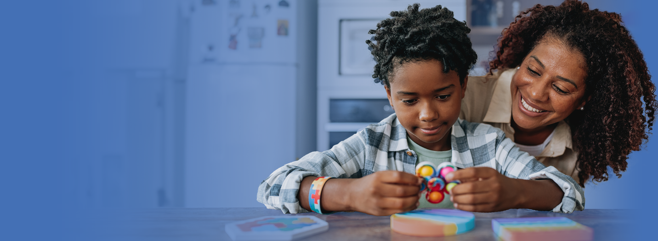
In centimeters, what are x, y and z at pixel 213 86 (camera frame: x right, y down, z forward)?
(-75, -22, 296)

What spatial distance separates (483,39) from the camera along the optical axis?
3416mm

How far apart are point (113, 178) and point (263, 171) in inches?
38.0

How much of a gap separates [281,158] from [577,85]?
78.4 inches

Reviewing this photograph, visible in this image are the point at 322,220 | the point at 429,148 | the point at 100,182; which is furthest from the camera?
the point at 100,182

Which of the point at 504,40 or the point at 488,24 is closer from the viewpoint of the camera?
the point at 504,40

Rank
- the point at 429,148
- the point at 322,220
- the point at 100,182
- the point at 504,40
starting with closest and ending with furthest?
the point at 322,220 → the point at 429,148 → the point at 504,40 → the point at 100,182

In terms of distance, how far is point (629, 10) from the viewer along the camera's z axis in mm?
3271

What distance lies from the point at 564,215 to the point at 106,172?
2.77m

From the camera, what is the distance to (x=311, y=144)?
10.8ft

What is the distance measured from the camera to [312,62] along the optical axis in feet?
10.7

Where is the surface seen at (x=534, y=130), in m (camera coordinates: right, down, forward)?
(0.70, 0.03, 1.57)

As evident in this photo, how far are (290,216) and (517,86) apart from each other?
3.04 feet

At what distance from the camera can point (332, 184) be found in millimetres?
929

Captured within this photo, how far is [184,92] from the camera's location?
9.96ft

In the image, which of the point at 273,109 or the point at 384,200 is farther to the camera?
the point at 273,109

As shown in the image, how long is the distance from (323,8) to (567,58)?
2004 millimetres

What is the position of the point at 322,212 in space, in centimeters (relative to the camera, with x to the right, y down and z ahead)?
(-1, 19, 93)

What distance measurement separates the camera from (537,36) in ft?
4.89

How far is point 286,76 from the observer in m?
2.96

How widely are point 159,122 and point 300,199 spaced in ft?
7.63

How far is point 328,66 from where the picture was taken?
3105mm

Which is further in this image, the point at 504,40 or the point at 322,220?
the point at 504,40
